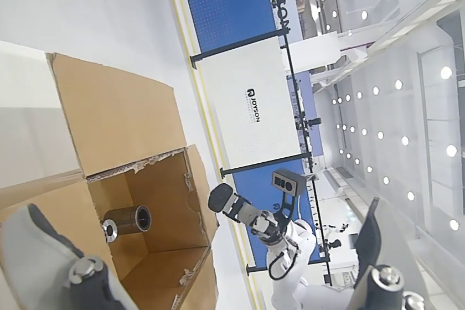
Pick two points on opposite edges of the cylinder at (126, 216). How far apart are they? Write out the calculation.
Physical span ≈ 5.0 cm
Opposite edges: (125, 207), (129, 233)
Span in the image = √((129 - 125)² + (233 - 207)²) = 26 px
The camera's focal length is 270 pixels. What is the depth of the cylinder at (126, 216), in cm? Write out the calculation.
Depth = focal length × physical span / span in the image = 270 × 5.0 / 26 = 51.9 cm
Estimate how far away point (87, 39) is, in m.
1.422
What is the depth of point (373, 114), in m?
7.056
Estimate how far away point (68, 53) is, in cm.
126.7
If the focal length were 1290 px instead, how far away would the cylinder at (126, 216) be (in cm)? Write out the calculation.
Depth = focal length × physical span / span in the image = 1290 × 5.0 / 26 = 248.1 cm
